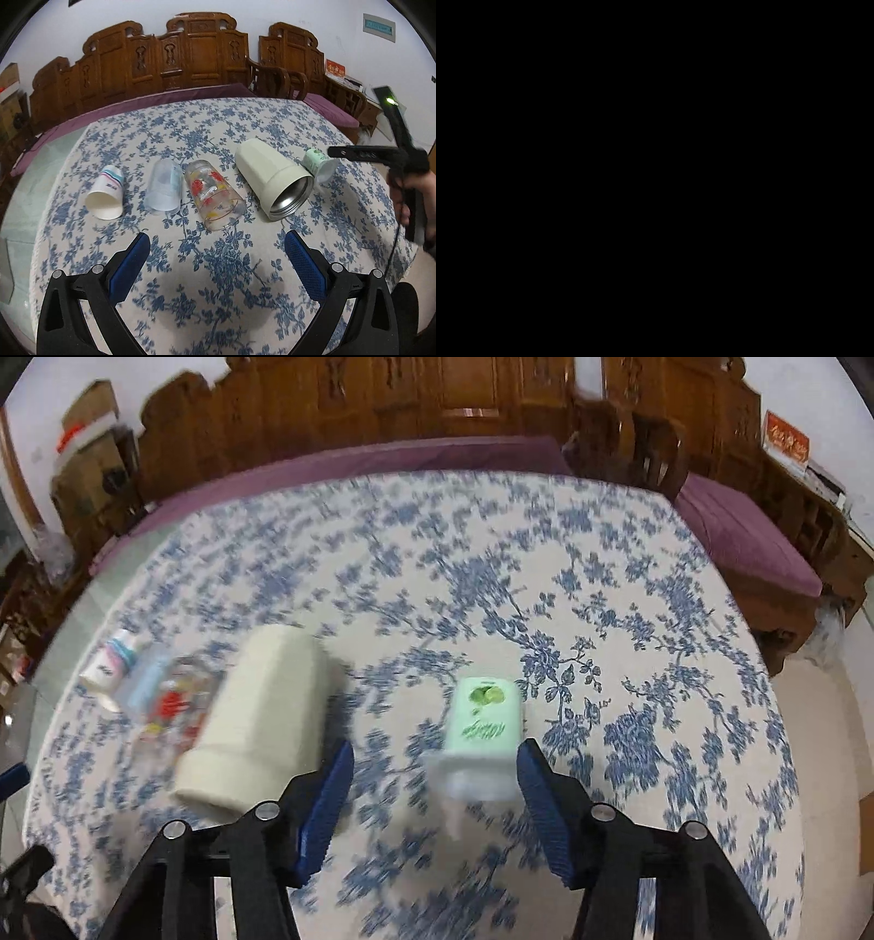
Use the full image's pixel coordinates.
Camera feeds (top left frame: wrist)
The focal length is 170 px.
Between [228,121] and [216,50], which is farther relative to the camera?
[216,50]

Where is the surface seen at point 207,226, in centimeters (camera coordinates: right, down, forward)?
(-1.7, 6.3, 25.2)

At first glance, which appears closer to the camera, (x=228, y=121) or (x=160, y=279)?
(x=160, y=279)

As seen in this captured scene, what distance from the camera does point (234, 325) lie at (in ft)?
0.51

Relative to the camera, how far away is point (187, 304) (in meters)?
0.18

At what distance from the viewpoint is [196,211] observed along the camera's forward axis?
0.27 metres

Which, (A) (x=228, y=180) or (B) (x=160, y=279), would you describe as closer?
(B) (x=160, y=279)

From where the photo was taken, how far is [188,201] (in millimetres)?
285

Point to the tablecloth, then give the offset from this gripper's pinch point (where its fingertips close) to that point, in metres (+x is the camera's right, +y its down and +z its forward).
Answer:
[218, 131], offset (0.001, -0.183, 0.310)

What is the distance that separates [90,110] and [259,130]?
1.35m

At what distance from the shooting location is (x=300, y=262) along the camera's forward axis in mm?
88

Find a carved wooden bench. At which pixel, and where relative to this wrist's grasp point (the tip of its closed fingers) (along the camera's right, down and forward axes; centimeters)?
(190,55), offset (-20.0, -99.2, 81.2)

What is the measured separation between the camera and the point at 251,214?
270mm

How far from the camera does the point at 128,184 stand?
0.31 m

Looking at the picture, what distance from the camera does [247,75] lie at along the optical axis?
109.5cm

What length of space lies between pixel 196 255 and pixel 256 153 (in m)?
0.18

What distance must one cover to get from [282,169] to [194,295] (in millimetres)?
209

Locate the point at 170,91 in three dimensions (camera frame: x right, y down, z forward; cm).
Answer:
(-35.4, -69.9, 106.5)

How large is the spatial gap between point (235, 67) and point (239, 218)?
1242mm
